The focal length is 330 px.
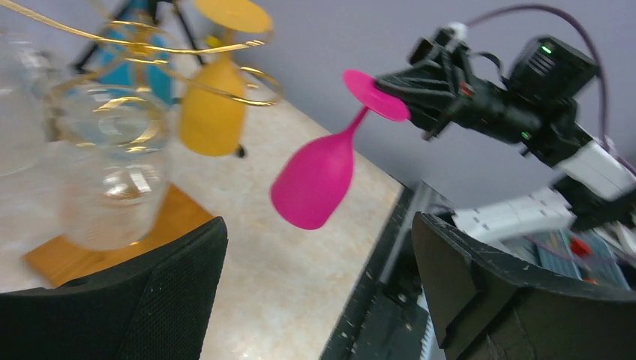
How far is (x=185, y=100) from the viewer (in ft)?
1.184

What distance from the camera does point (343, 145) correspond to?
1.096ft

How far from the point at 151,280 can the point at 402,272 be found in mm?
621

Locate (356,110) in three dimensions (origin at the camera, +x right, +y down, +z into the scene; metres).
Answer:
(0.093, -0.193, 0.903)

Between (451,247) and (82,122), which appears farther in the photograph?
(82,122)

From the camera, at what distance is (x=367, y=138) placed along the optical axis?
92.5 cm

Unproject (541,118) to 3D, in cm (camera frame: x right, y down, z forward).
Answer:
(25.5, -7.3, 37.6)

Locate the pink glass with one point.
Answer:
(316, 180)

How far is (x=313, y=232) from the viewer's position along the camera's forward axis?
0.635 meters

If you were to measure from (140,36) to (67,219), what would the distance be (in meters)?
0.154

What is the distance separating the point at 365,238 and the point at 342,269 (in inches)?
4.17

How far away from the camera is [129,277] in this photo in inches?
3.12

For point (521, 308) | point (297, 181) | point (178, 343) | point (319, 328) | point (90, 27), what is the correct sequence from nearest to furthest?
1. point (521, 308)
2. point (178, 343)
3. point (297, 181)
4. point (319, 328)
5. point (90, 27)

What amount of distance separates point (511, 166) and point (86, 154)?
33.72 inches

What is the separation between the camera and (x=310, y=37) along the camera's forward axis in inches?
33.74

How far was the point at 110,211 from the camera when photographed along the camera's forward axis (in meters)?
0.215

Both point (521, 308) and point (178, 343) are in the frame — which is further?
point (178, 343)

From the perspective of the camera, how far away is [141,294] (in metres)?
0.077
